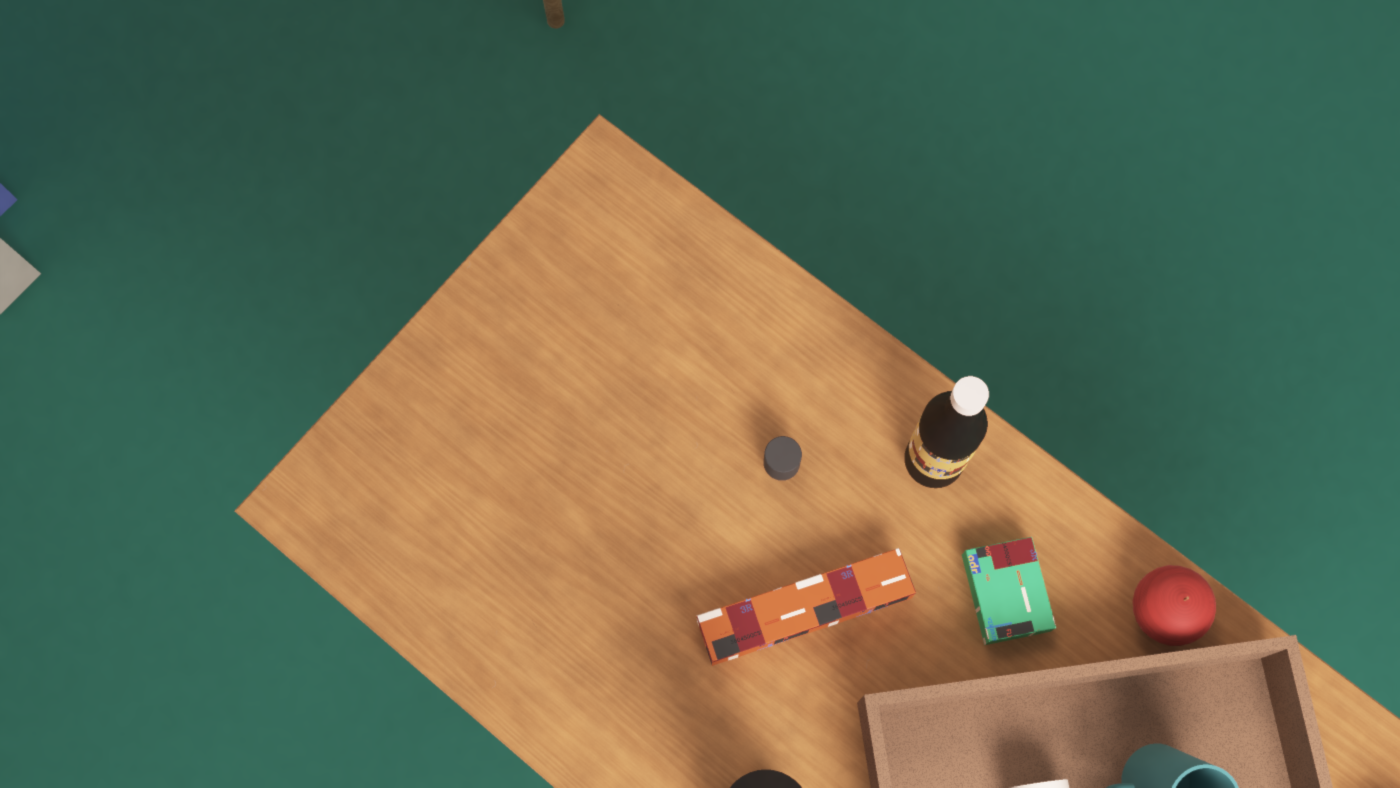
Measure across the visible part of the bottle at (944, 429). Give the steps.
Actual span ≈ 5.8 cm
Edge pixels: (920, 417), (978, 446)
Span in the image = sqrt((978 - 920)^2 + (446 - 417)^2) = 65 px
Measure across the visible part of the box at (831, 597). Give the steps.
Actual span ≈ 20.4 cm
Edge pixels: (704, 640), (908, 572)
Span in the image = sqrt((908 - 704)^2 + (640 - 572)^2) = 215 px
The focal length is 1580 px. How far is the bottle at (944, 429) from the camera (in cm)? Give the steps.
Distance from the camera = focal length * actual span / span in the image = 1580 * 5.8 / 65 = 141.0 cm
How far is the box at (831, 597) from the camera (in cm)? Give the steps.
Distance from the camera = focal length * actual span / span in the image = 1580 * 20.4 / 215 = 149.9 cm
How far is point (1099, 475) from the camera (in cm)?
231.2
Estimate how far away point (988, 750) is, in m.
1.489
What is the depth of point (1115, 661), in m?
1.440
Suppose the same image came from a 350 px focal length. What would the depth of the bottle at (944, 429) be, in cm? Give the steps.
Distance from the camera = focal length * actual span / span in the image = 350 * 5.8 / 65 = 31.2 cm
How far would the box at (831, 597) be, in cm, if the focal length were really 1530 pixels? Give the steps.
Distance from the camera = focal length * actual span / span in the image = 1530 * 20.4 / 215 = 145.2 cm
